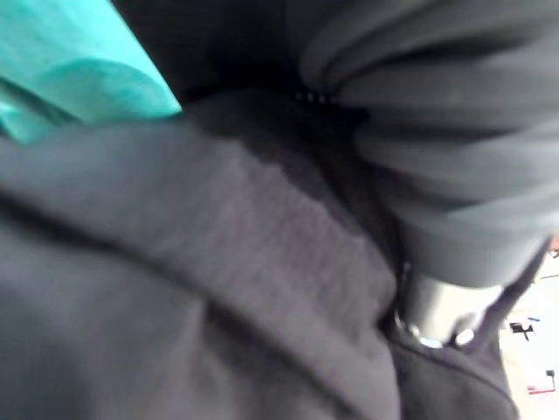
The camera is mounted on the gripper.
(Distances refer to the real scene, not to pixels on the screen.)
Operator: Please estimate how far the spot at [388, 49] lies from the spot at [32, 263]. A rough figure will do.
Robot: The spot at [388, 49] and the spot at [32, 263] sit about 12 centimetres from each other.
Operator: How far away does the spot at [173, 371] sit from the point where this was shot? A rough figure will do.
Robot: From the viewpoint of this photo, the spot at [173, 371] is 8 centimetres away.
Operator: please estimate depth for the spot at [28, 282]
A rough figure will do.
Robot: The camera depth at the spot at [28, 282] is 8 centimetres.
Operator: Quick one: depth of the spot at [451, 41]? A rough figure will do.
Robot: The z-distance from the camera to the spot at [451, 41] is 6 centimetres.
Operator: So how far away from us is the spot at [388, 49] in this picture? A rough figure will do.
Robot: The z-distance from the camera to the spot at [388, 49] is 6 centimetres.
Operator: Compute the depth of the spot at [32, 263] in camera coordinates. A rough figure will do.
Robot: Looking through the camera, the spot at [32, 263] is about 8 centimetres away.
